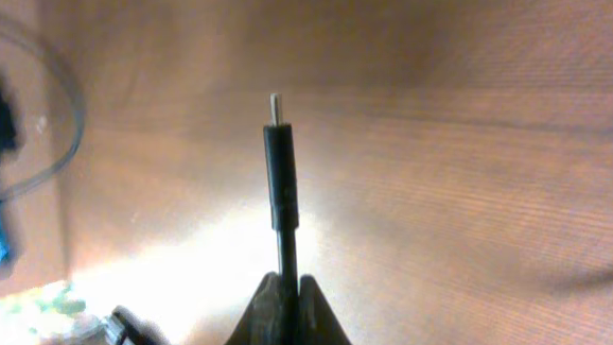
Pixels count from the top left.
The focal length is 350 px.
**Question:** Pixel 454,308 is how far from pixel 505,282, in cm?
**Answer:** About 3.4 cm

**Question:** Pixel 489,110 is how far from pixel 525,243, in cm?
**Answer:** About 6.7 cm

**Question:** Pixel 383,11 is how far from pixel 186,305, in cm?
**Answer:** About 40.2 cm

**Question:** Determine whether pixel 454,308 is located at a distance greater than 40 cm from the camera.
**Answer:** No

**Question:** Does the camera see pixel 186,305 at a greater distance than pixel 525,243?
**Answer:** Yes

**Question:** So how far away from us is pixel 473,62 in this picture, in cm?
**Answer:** About 17.5 cm

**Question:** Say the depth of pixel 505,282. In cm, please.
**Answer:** About 18.0 cm

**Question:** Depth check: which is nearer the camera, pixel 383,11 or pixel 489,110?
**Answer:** Pixel 489,110

